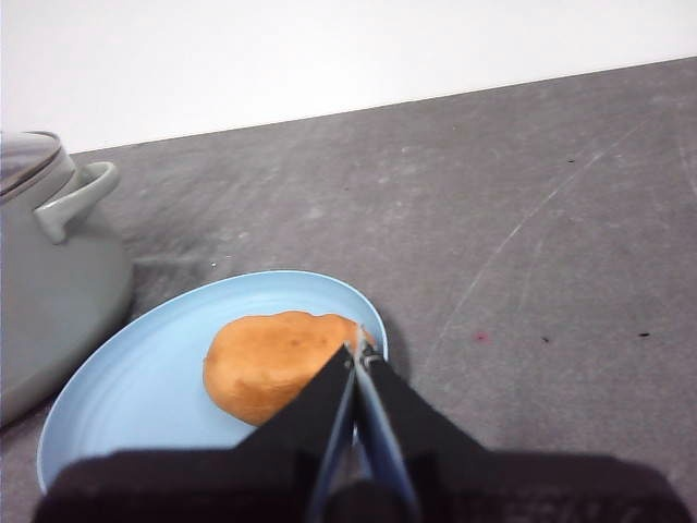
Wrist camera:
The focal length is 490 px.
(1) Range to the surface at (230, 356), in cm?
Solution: 25.2 cm
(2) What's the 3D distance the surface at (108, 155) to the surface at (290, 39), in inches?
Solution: 14.4 in
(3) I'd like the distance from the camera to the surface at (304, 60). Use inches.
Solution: 28.9 in
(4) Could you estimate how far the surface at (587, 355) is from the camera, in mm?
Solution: 274 mm
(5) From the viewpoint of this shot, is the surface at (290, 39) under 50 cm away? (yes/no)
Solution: no
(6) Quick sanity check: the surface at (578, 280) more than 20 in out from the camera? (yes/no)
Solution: no
